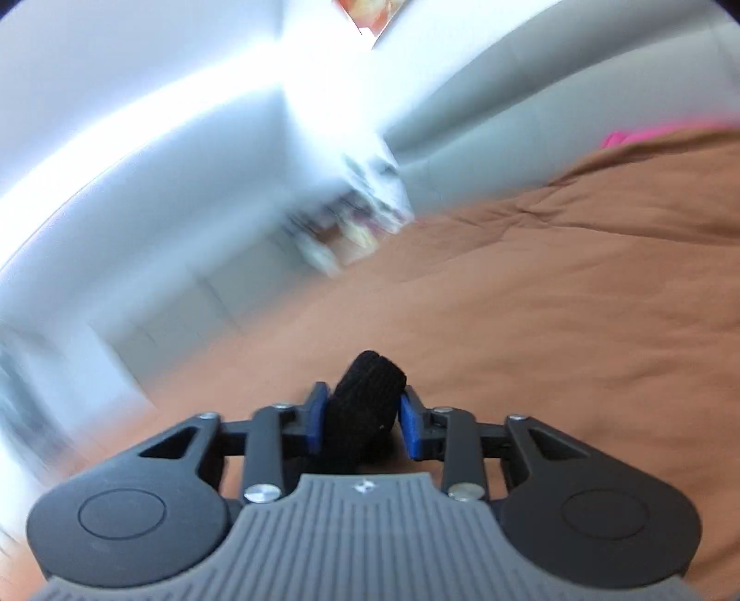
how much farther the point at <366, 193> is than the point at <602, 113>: 69.9in.
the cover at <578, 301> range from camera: 11.0in.
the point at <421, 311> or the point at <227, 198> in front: The point at <421, 311>.
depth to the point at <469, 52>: 39.4in.
